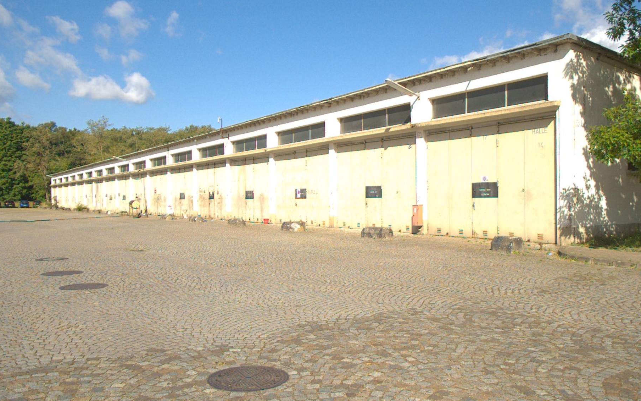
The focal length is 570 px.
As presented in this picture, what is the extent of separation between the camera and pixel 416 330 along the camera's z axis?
6718 millimetres

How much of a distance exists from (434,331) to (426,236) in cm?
1391

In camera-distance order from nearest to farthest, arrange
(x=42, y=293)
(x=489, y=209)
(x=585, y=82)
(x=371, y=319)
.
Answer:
(x=371, y=319) < (x=42, y=293) < (x=585, y=82) < (x=489, y=209)

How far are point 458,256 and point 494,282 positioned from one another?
156 inches

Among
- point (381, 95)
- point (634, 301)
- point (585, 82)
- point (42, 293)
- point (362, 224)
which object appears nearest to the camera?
point (634, 301)

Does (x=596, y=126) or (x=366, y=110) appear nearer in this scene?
(x=596, y=126)

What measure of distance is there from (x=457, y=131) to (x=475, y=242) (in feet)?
13.6

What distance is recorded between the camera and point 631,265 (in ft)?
42.1

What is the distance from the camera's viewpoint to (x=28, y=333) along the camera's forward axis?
673 centimetres

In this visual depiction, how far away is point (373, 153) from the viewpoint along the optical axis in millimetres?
24026

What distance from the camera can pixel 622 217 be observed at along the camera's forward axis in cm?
1741

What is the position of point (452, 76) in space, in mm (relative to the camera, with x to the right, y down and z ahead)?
(4610, -4138, 19953)

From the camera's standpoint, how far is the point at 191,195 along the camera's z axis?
42.6 m

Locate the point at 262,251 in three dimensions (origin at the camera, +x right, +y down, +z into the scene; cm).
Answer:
(-170, 143, 1685)

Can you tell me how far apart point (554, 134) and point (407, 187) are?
21.8 feet

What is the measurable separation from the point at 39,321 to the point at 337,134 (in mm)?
19622

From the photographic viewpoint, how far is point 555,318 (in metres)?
7.42

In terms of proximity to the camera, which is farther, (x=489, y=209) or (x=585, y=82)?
(x=489, y=209)

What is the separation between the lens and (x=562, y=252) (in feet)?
48.6

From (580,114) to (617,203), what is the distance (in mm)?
3058

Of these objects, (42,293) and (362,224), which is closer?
(42,293)

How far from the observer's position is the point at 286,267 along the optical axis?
13187 mm

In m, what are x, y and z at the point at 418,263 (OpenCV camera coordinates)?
(2.31, 1.41, 13.47)
